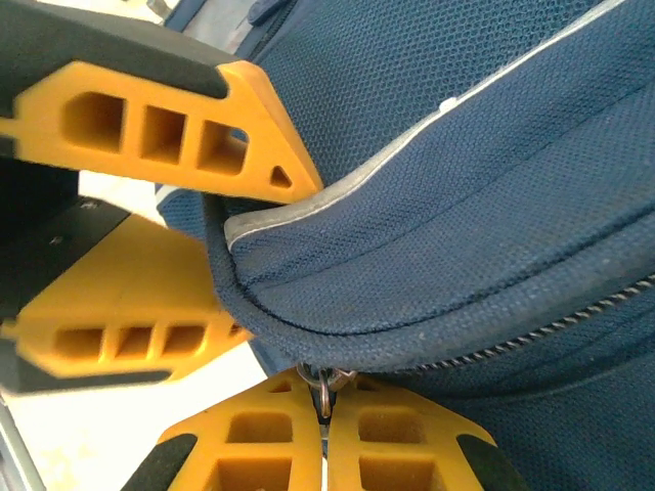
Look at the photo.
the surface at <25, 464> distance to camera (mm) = 305
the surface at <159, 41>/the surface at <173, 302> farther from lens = surface at <173, 302>
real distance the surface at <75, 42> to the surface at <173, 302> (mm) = 58
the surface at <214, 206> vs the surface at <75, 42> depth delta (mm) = 34
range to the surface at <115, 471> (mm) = 261
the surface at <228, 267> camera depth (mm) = 86
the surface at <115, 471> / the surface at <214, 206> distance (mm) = 251
